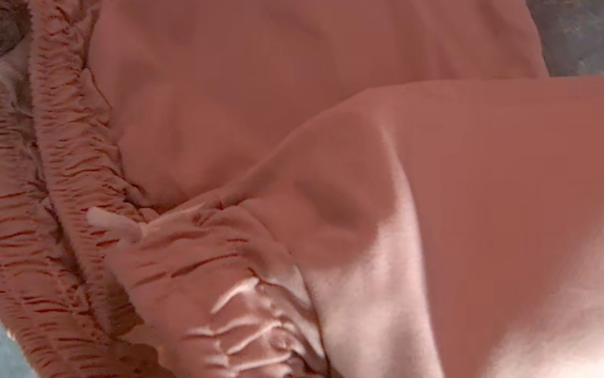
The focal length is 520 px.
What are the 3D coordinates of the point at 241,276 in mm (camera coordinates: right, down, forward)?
(-16, 20, 133)

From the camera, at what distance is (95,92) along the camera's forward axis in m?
0.263

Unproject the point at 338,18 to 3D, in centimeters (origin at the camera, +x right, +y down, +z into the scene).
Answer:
(2.5, -11.4, 37.2)

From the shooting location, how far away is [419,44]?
0.410 meters

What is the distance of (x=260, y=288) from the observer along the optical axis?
0.135 metres

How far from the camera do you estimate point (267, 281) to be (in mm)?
136

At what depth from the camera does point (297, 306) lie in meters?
0.138

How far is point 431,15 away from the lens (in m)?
0.431

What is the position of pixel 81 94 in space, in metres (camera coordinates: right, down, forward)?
(-0.103, -0.041, 0.233)

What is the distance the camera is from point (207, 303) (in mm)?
125

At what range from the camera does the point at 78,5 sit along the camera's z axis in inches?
10.73

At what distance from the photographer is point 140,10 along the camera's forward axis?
0.291 m
